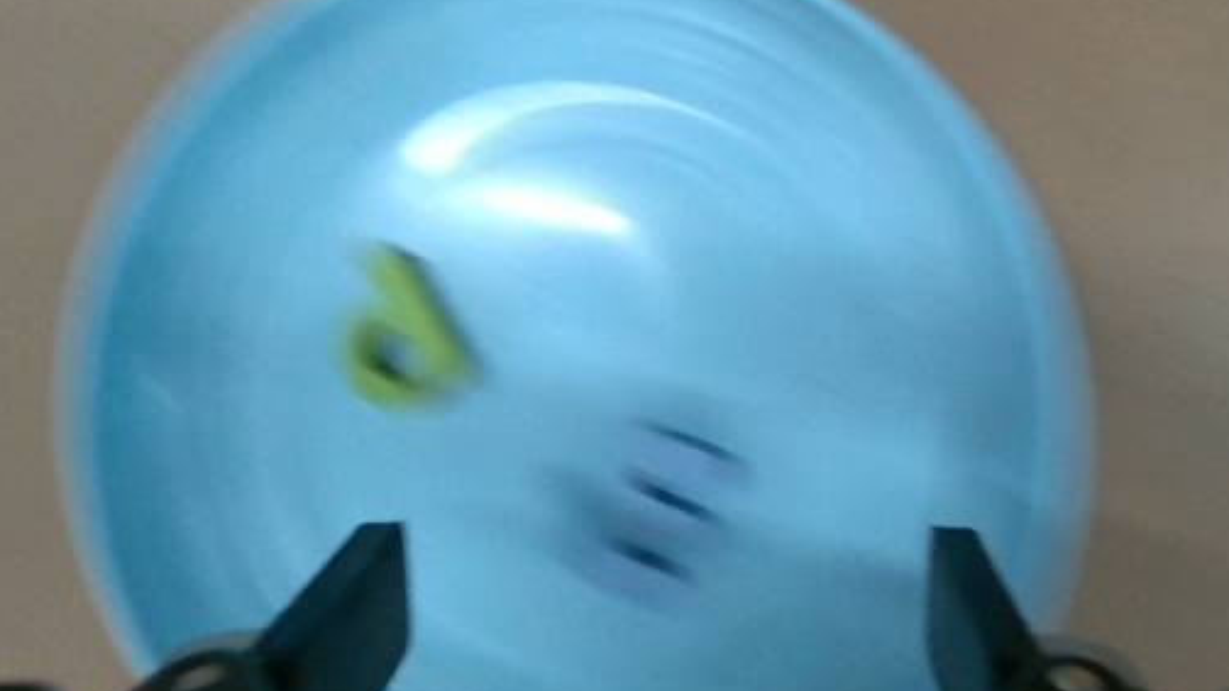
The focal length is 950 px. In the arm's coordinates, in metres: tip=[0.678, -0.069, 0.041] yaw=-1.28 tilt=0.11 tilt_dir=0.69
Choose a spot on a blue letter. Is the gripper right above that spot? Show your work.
Blue letter: at (660, 496)
Going straight down, the gripper lands at: (686, 519)
Offset right in the picture ≈ -0.006 m
Offset up in the picture ≈ 0.005 m
Picture right, in the arm's axes = (cos(yaw), sin(yaw)) = (cos(-1.28), sin(-1.28)) = (0.287, -0.958)
Picture up, in the arm's axes = (-sin(yaw), cos(yaw)) = (0.958, 0.287)
Move = offset right × picture right + offset up × picture up = -0.006 × (0.287, -0.958) + 0.005 × (0.958, 0.287) = (0.003, 0.007) m
Goal = tip + move = (0.678, -0.069) + (0.003, 0.007) = (0.681, -0.062) m
Distance to move = √(0.003² + 0.007²) = 0.008 m
Lined up (within 0.02 m)? 0.008 < 0.02, so yes
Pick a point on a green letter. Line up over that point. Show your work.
Green letter: at (401, 338)
Going straight down, the gripper lands at: (686, 519)
Offset right in the picture ≈ -0.061 m
Offset up in the picture ≈ 0.040 m
Picture right, in the arm's axes = (cos(yaw), sin(yaw)) = (cos(-1.28), sin(-1.28)) = (0.287, -0.958)
Picture up, in the arm's axes = (-sin(yaw), cos(yaw)) = (0.958, 0.287)
Move = offset right × picture right + offset up × picture up = -0.061 × (0.287, -0.958) + 0.040 × (0.958, 0.287) = (0.021, 0.070) m
Goal = tip + move = (0.678, -0.069) + (0.021, 0.070) = (0.699, 0.001) m
Distance to move = √(0.021² + 0.070²) = 0.073 m
Lined up to begin with (within 0.02 m)? 0.073 ≥ 0.02, so no
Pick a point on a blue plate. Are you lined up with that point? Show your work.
Blue plate: at (912, 194)
Going straight down, the gripper lands at: (686, 519)
Offset right in the picture ≈ 0.049 m
Offset up in the picture ≈ 0.068 m
Picture right, in the arm's axes = (cos(yaw), sin(yaw)) = (cos(-1.28), sin(-1.28)) = (0.287, -0.958)
Picture up, in the arm's axes = (-sin(yaw), cos(yaw)) = (0.958, 0.287)
Move = offset right × picture right + offset up × picture up = 0.049 × (0.287, -0.958) + 0.068 × (0.958, 0.287) = (0.079, -0.027) m
Goal = tip + move = (0.678, -0.069) + (0.079, -0.027) = (0.757, -0.096) m
Distance to move = √(0.079² + (-0.027)²) = 0.083 m
Lined up (within 0.02 m)? 0.083 ≥ 0.02, so no
